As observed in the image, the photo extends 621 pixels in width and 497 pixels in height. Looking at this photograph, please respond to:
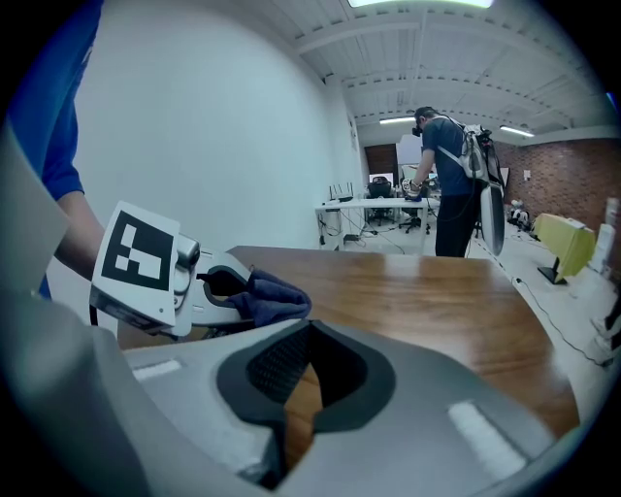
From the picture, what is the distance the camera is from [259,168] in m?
0.788

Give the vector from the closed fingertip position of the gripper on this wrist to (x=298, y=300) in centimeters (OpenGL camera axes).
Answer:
(-0.8, -0.8, -5.5)

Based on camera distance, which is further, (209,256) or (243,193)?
(243,193)

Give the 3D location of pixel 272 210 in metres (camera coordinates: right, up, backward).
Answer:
(-0.251, 0.234, -0.903)

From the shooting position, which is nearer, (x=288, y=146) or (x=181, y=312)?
(x=181, y=312)

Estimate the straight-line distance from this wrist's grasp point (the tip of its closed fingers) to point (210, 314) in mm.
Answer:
102

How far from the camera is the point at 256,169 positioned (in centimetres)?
77.1

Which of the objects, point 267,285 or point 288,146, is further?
point 288,146

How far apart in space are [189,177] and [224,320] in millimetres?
636

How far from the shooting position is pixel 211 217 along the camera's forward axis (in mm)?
566

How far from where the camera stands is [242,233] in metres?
0.714

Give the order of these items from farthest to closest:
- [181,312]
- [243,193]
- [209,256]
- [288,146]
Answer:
[288,146] > [243,193] > [209,256] > [181,312]

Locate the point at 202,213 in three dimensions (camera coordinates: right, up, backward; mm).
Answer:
(-462, 143, -530)

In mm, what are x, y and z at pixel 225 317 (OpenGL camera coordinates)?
(-93, -77, -137)

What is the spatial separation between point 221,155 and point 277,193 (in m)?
0.428

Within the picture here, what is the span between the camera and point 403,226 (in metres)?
1.918

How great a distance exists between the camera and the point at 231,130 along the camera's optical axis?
1.942 feet

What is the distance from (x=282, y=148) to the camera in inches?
37.19

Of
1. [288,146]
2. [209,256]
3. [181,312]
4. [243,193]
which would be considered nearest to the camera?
[181,312]

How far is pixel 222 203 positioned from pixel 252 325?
0.650m

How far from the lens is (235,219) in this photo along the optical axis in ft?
2.224

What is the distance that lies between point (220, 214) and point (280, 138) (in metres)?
0.739

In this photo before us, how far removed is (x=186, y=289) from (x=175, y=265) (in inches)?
1.03

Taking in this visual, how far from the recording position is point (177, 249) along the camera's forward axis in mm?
107

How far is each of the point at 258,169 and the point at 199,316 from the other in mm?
871
